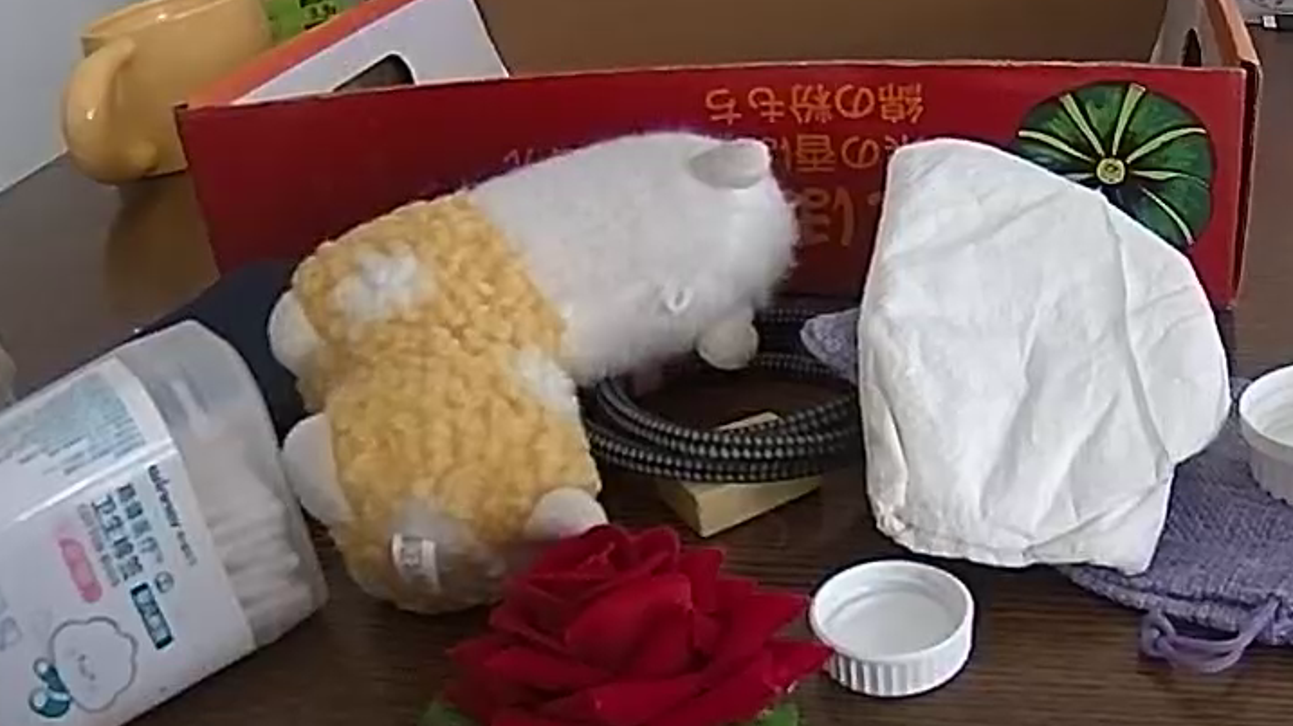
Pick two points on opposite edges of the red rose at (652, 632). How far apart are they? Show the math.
Actual size ≈ 5.5 cm
Endpoints: (465, 714), (759, 586)
Size in the image = √((759 - 465)² + (714 - 586)²) = 321 px
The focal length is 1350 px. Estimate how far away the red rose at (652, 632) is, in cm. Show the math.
Depth = focal length × actual size / size in the image = 1350 × 5.5 / 321 = 23.1 cm
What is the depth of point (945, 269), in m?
0.28
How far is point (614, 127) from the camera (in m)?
0.36
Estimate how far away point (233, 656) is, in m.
0.26
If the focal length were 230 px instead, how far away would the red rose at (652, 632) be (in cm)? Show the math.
Depth = focal length × actual size / size in the image = 230 × 5.5 / 321 = 3.9 cm
